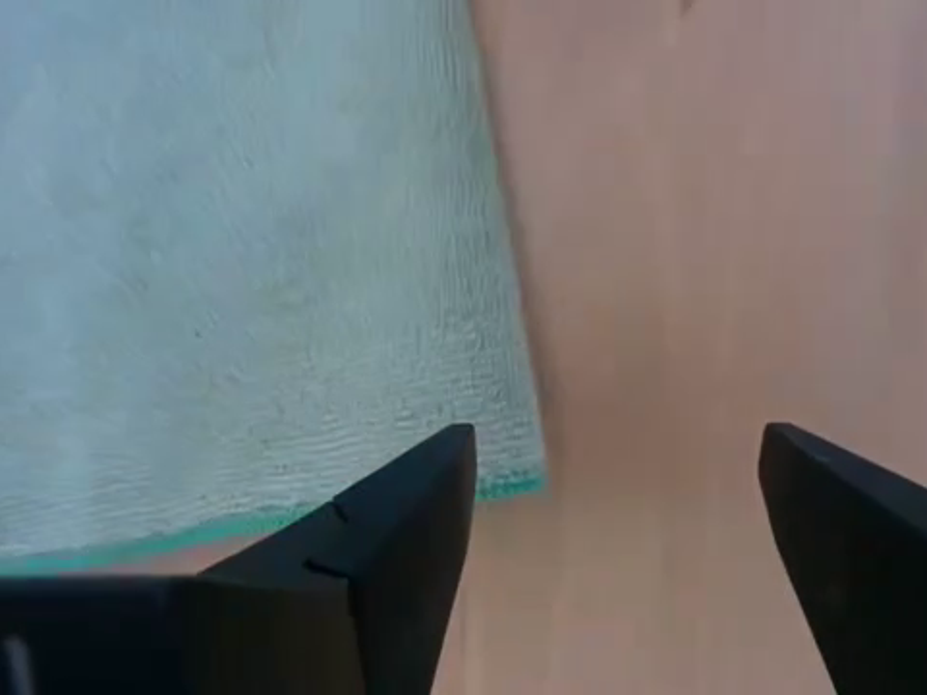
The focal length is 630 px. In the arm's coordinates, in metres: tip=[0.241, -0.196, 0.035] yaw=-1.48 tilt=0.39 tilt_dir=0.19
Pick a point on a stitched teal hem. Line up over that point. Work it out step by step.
Stitched teal hem: pixel (503, 485)
Spot straight below the gripper: (608, 439)
Offset right in the image ≈ -0.026 m
Offset up in the image ≈ -0.011 m
Image right, in the arm's axes = (cos(yaw), sin(yaw)) = (cos(-1.48), sin(-1.48)) = (0.091, -0.996)
Image up, in the arm's axes = (-sin(yaw), cos(yaw)) = (0.996, 0.091)
Move = offset right × image right + offset up × image up = -0.026 × (0.091, -0.996) + (-0.011) × (0.996, 0.091) = (-0.013, 0.025) m
New position = tip + move = (0.241, -0.196) + (-0.013, 0.025) = (0.228, -0.171) m
Distance to move = √((-0.013)² + 0.025²) = 0.028 m
Lined up before moving (within 0.02 m)? 0.028 ≥ 0.02, so no
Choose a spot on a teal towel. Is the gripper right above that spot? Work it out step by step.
Teal towel: pixel (228, 315)
Spot straight below the gripper: (608, 439)
Offset right in the image ≈ -0.096 m
Offset up in the image ≈ 0.031 m
Image right, in the arm's axes = (cos(yaw), sin(yaw)) = (cos(-1.48), sin(-1.48)) = (0.091, -0.996)
Image up, in the arm's axes = (-sin(yaw), cos(yaw)) = (0.996, 0.091)
Move = offset right × image right + offset up × image up = -0.096 × (0.091, -0.996) + 0.031 × (0.996, 0.091) = (0.022, 0.098) m
New position = tip + move = (0.241, -0.196) + (0.022, 0.098) = (0.263, -0.098) m
Distance to move = √(0.022² + 0.098²) = 0.100 m
Lined up (within 0.02 m)? 0.100 ≥ 0.02, so no
